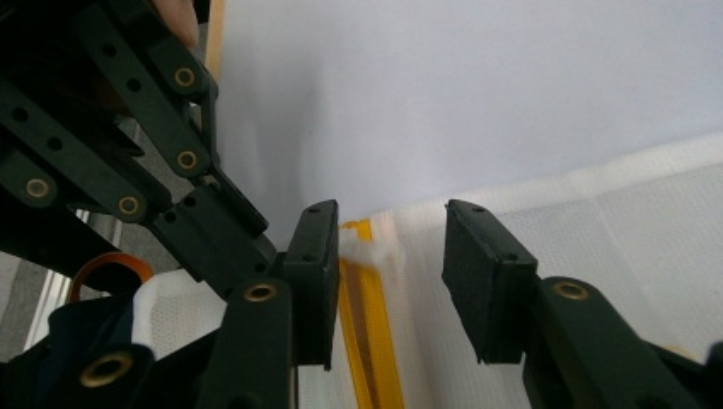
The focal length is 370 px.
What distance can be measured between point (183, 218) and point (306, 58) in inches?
4.24

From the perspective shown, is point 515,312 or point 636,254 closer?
point 515,312

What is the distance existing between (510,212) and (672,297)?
0.047 meters

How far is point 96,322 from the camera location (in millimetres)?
200

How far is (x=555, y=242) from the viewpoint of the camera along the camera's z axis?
0.374 feet

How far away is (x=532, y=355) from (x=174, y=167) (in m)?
0.098

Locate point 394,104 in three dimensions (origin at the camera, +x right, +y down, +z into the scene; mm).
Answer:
(14, -42, 155)

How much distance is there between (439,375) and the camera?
10.3cm

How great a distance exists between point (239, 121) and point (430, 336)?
0.123 m

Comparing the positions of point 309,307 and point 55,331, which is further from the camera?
point 55,331

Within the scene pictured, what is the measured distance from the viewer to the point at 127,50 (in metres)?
0.096

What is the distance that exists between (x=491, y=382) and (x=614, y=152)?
0.089 m

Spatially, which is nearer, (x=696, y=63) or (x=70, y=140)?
(x=70, y=140)

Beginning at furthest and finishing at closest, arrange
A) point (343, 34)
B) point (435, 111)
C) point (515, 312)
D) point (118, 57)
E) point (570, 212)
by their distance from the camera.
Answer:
point (343, 34)
point (435, 111)
point (570, 212)
point (118, 57)
point (515, 312)

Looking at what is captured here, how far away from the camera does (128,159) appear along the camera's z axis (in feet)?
0.356

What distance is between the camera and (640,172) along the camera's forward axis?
120 mm

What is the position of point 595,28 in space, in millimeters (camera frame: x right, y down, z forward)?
(97, -73, 152)

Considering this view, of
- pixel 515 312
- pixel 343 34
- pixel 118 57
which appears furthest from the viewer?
pixel 343 34

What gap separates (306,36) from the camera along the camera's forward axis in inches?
7.26

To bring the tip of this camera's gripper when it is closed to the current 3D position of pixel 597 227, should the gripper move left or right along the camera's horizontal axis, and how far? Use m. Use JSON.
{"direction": "right", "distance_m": 0.063}

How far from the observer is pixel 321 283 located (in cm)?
6.7

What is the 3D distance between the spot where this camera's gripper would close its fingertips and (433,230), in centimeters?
1.8

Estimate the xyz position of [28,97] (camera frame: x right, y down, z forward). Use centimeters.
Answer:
(-8.4, -2.7, 9.3)

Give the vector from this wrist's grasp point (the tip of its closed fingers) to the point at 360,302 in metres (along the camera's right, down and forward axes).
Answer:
(-0.009, 0.023, 0.001)

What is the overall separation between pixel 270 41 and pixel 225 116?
48 mm

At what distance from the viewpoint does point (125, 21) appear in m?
0.095

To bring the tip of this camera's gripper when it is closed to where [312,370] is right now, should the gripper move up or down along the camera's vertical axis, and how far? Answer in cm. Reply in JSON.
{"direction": "down", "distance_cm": 4.4}
